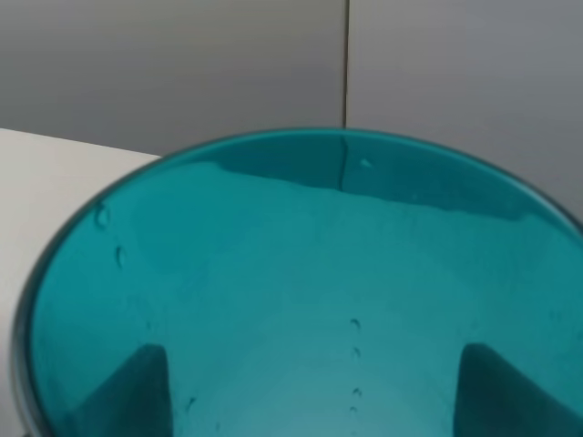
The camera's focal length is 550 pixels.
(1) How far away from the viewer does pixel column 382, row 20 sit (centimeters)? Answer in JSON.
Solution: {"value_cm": 38.5}
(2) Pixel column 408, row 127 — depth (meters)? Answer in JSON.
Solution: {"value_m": 0.424}
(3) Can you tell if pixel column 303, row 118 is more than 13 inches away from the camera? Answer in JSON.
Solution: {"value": true}
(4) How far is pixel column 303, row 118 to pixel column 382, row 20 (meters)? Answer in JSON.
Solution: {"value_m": 0.106}
